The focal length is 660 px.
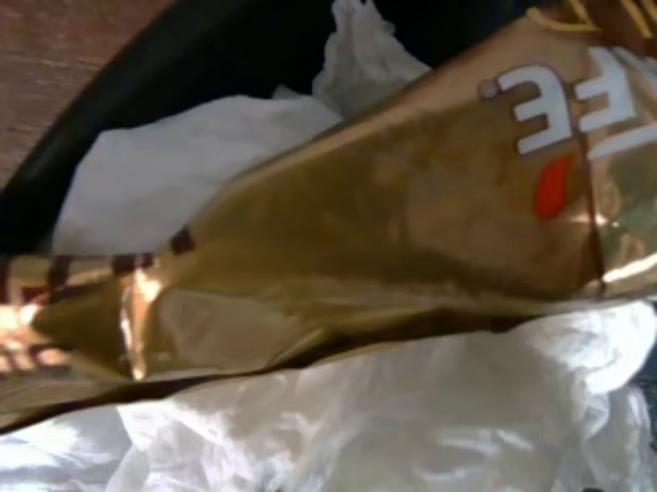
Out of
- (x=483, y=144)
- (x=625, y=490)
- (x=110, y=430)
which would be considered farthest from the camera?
(x=110, y=430)

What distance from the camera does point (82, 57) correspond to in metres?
0.124

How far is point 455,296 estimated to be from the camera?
0.211ft

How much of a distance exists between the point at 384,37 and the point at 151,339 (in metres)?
0.054

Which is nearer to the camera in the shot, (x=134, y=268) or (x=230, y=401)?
(x=134, y=268)

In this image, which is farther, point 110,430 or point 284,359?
point 110,430

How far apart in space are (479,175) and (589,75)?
14mm

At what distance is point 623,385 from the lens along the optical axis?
9.4 cm

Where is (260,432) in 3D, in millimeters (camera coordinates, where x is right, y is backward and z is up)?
(-9, -94, -26)

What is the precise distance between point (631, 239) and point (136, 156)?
0.191 feet

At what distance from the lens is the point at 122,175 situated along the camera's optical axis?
8.4 cm

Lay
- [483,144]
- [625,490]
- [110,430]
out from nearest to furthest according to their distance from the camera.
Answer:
[483,144] < [625,490] < [110,430]

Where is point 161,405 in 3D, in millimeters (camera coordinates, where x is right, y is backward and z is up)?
(-25, -103, -24)

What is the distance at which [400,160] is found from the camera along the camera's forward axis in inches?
2.34

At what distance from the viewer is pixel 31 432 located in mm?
116

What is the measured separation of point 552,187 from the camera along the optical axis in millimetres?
59

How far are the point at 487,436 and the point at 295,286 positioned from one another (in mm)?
39

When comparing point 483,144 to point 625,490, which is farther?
point 625,490

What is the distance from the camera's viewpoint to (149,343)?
0.065 m

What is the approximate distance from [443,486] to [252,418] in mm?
29

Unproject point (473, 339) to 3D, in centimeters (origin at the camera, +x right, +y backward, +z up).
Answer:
(1.9, -8.6, -1.2)

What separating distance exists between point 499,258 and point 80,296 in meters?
0.038

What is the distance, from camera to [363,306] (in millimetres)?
66
